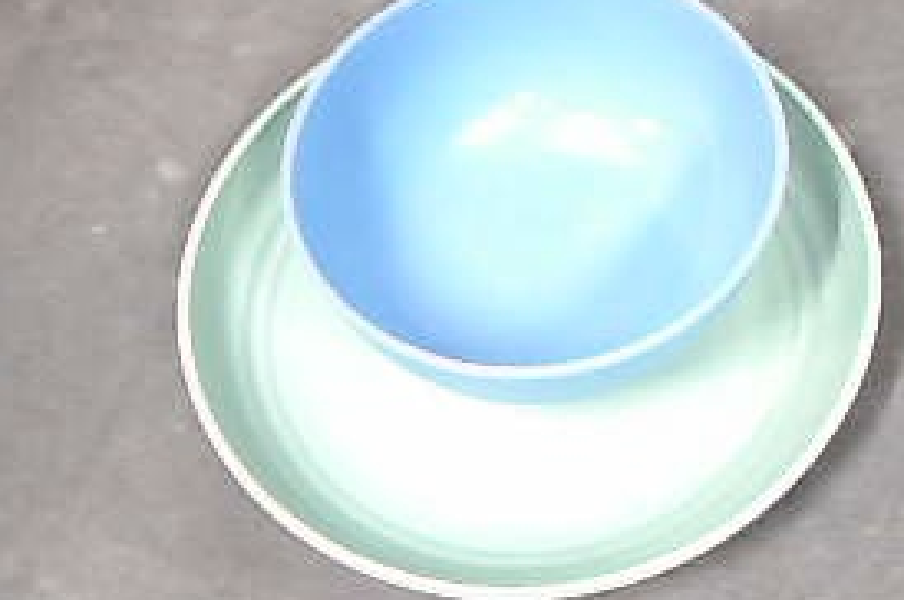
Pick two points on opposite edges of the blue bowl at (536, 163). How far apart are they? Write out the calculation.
True size ≈ 13.6 cm
Edges: (347, 312), (727, 27)
Apparent size = √((727 − 347)² + (312 − 27)²) = 475 px
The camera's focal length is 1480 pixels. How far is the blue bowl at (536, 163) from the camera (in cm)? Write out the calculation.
Distance from the camera = focal length × true size / apparent size = 1480 × 13.6 / 475 = 42.4 cm
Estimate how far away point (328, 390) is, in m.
0.44
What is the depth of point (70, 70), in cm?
50.8
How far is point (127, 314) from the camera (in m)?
0.47
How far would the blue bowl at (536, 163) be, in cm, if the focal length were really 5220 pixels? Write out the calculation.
Distance from the camera = focal length × true size / apparent size = 5220 × 13.6 / 475 = 149.5 cm
